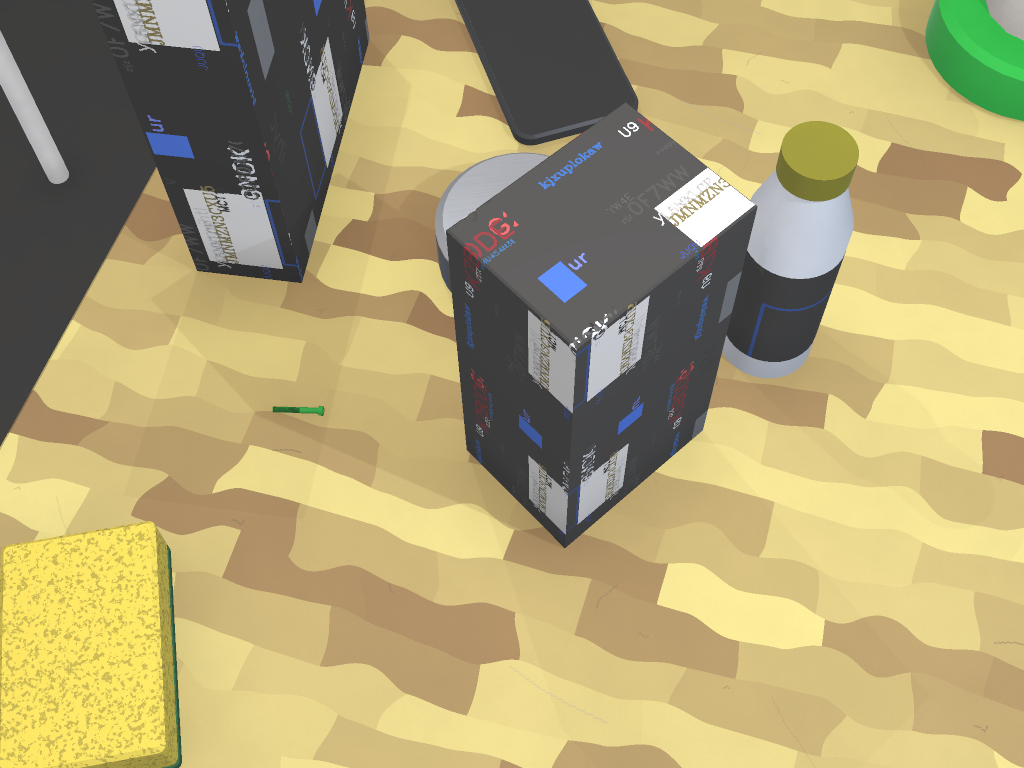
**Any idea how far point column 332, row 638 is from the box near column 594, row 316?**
206 millimeters.

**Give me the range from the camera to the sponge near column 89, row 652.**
513 millimeters.

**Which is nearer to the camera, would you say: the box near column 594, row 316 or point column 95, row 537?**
The box near column 594, row 316.

